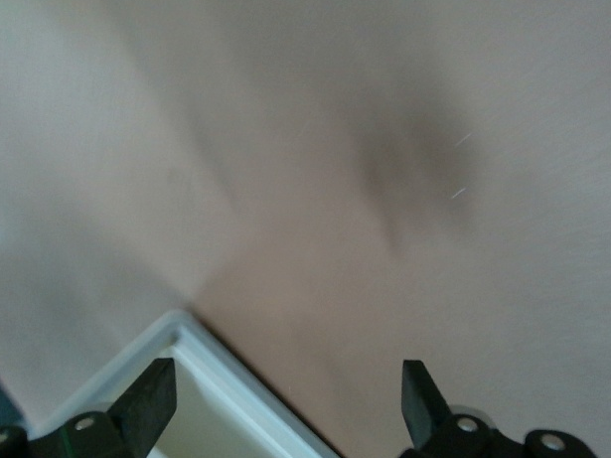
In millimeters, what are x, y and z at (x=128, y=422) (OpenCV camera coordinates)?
(-53, 58, 115)

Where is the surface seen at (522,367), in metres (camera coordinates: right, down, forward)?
(0.120, 0.077, 0.208)

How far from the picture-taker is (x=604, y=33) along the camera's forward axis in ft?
0.46

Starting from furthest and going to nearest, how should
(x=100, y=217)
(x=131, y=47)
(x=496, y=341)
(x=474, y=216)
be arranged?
(x=100, y=217), (x=131, y=47), (x=496, y=341), (x=474, y=216)

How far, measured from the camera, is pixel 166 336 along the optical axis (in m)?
0.28

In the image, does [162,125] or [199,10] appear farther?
[162,125]

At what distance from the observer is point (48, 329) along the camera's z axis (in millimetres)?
429

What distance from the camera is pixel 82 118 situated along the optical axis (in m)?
0.27

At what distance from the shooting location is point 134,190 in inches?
11.08

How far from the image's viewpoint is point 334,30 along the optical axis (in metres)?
0.18

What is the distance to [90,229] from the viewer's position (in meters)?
0.32

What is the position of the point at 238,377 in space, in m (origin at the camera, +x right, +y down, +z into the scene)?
(-0.052, 0.115, 0.298)

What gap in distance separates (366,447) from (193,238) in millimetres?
205

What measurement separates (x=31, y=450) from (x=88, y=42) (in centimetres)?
23.6

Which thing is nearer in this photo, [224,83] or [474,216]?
[474,216]

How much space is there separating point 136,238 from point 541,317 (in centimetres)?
27.9

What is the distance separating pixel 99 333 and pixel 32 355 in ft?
0.54

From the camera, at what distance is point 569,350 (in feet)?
0.63

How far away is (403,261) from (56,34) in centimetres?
26.3

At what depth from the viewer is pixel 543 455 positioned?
8.9 cm

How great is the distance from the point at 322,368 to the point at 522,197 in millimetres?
176

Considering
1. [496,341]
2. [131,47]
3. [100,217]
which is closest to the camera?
[496,341]

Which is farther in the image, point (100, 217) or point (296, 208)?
point (100, 217)
